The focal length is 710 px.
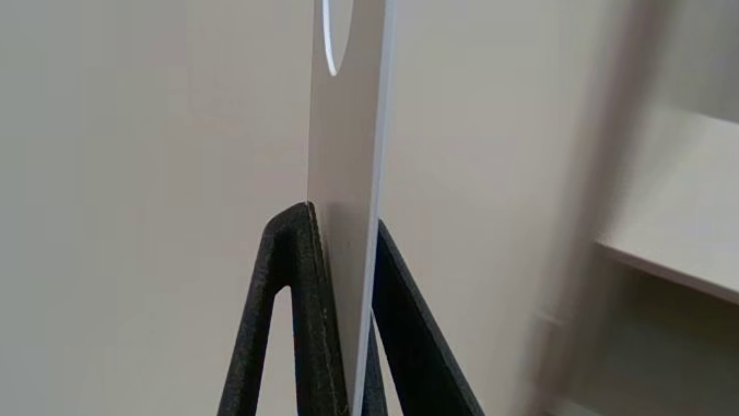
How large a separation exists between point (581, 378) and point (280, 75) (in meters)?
0.98

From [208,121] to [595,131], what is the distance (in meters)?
0.66

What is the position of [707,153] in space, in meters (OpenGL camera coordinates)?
(0.516, 0.082, -1.217)

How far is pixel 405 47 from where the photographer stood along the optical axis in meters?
0.44

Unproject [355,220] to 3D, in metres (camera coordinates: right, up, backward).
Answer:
(-0.002, -0.002, -0.103)

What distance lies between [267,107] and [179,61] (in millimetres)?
64

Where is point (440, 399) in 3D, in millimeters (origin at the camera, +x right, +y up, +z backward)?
(9, -25, -95)

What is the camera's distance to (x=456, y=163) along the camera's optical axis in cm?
56.3

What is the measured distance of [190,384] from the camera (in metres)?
0.35

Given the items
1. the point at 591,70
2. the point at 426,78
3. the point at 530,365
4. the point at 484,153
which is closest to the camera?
the point at 426,78

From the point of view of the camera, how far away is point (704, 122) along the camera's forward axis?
1304 mm

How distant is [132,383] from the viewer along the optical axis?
31.6 cm

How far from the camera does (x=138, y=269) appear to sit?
298 millimetres

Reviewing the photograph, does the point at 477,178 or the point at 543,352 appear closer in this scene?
the point at 477,178

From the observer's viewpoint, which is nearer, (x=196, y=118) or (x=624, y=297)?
(x=196, y=118)

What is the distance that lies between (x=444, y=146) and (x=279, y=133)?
0.677 ft

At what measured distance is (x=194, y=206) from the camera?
31.8cm

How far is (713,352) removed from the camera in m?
1.32

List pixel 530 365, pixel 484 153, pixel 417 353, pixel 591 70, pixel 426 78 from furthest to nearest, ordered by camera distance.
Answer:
pixel 530 365, pixel 591 70, pixel 484 153, pixel 426 78, pixel 417 353

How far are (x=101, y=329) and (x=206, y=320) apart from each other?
2.67 inches

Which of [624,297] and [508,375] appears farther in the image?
[624,297]

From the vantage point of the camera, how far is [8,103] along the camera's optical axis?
0.22 meters

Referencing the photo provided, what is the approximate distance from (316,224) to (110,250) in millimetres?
179
